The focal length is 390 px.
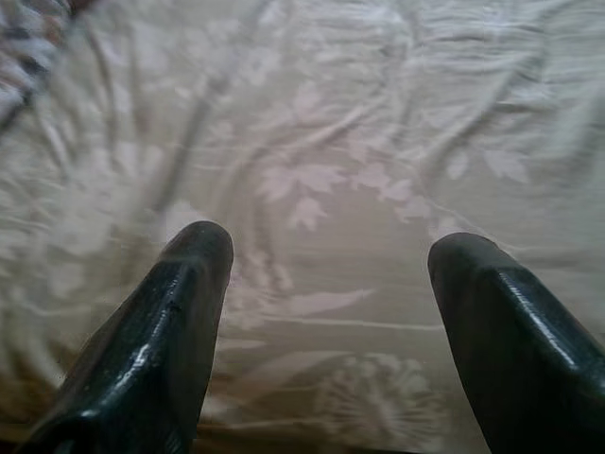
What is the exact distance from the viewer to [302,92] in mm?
389

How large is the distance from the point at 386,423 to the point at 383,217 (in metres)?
0.151

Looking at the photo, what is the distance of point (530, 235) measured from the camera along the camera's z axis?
293 millimetres

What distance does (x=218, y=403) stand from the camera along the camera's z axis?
0.267 meters

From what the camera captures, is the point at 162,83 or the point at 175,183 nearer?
the point at 175,183

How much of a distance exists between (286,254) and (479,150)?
198 mm

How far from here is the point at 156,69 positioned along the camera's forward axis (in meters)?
0.413

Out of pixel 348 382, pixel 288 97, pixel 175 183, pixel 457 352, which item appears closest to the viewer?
pixel 457 352

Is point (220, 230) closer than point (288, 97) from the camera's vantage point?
Yes

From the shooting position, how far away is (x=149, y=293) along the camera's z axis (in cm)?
6.6

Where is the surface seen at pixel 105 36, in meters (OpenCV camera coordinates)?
(-0.229, -0.223, 0.443)

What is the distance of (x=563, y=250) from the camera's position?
0.285 meters

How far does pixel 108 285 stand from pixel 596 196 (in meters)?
0.391

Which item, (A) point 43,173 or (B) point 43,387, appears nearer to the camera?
(B) point 43,387

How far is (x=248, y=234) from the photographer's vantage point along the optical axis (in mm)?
307

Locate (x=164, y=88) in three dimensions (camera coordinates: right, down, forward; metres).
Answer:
(-0.143, -0.145, 0.396)

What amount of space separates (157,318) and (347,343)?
8.72 inches

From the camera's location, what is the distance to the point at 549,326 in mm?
60

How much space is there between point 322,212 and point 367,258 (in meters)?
0.054

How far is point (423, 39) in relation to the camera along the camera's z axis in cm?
42.7

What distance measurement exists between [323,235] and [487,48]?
0.964 ft

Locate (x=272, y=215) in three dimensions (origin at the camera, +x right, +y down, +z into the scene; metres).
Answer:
(-0.024, -0.010, 0.316)

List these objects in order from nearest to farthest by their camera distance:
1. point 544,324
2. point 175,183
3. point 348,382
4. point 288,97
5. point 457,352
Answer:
point 544,324, point 457,352, point 348,382, point 175,183, point 288,97
